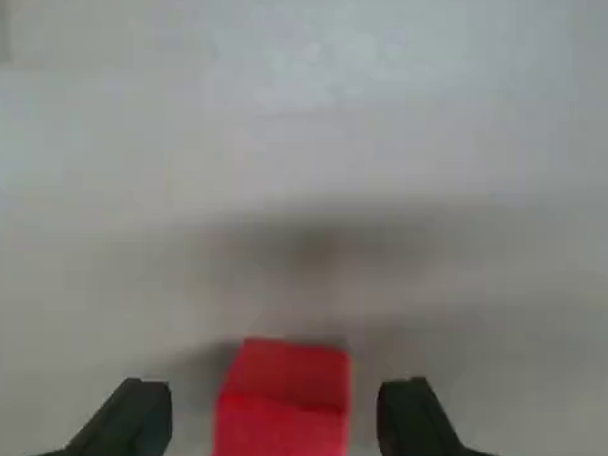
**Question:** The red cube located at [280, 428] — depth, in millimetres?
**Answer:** I'd say 165 mm.

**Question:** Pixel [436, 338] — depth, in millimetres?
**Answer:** I'd say 213 mm.

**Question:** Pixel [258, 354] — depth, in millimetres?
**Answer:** I'd say 201 mm.

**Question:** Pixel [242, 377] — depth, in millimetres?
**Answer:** I'd say 181 mm.

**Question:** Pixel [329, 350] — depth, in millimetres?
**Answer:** I'd say 214 mm.

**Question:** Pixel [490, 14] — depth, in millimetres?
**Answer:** I'd say 192 mm.

